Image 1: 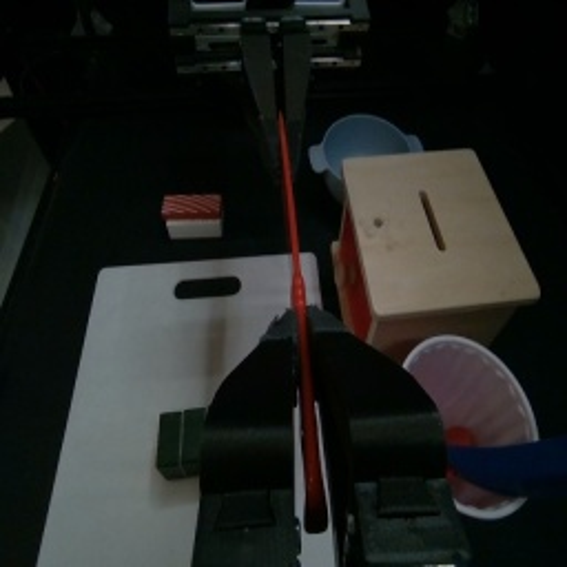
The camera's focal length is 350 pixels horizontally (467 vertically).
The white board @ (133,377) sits 14.1 in from the camera.
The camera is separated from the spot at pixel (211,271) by 16.4 in.
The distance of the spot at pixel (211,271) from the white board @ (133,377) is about 4.9 in.
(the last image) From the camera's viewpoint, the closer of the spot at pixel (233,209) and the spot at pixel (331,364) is the spot at pixel (331,364).
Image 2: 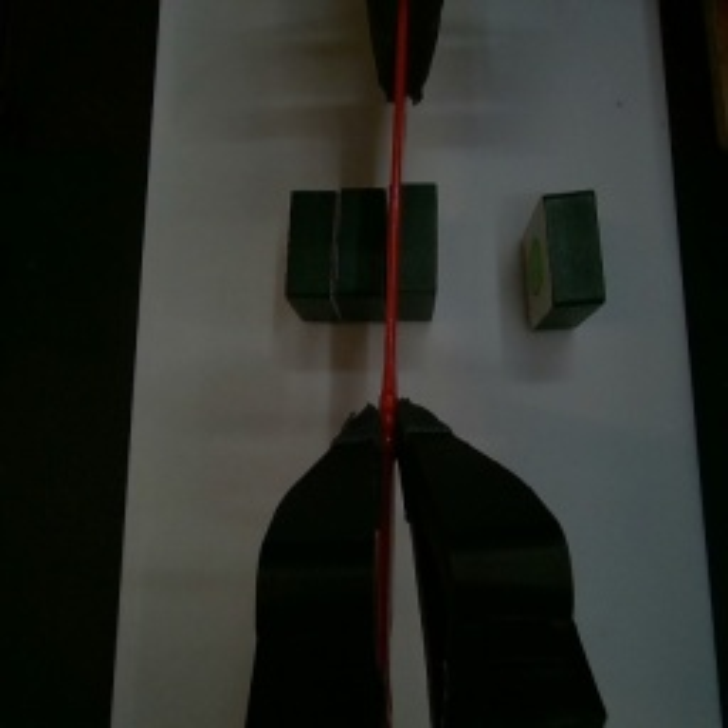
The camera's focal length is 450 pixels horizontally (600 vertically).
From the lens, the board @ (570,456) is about 8.2 in away.
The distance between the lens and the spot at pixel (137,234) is 9.5 in.
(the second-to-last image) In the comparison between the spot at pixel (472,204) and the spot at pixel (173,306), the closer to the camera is the spot at pixel (472,204).
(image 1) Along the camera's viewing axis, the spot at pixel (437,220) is 11.8 in out.
